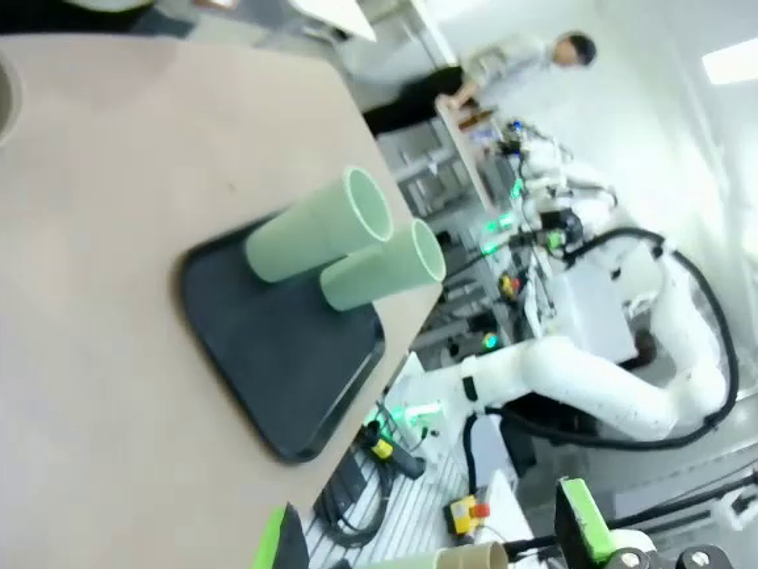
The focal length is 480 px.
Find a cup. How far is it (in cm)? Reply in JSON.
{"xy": [346, 217], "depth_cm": 47.3}
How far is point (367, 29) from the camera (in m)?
1.38
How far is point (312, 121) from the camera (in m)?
0.80
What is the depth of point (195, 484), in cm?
37.8
